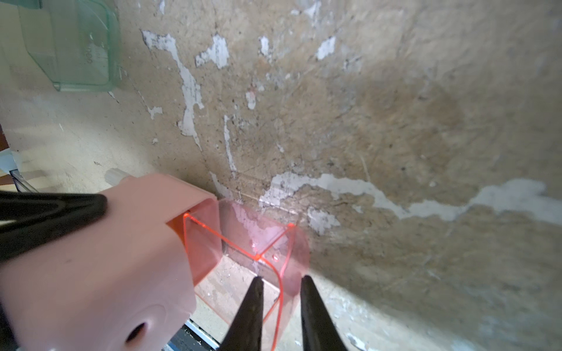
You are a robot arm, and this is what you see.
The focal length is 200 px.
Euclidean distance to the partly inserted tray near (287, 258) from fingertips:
1.9 centimeters
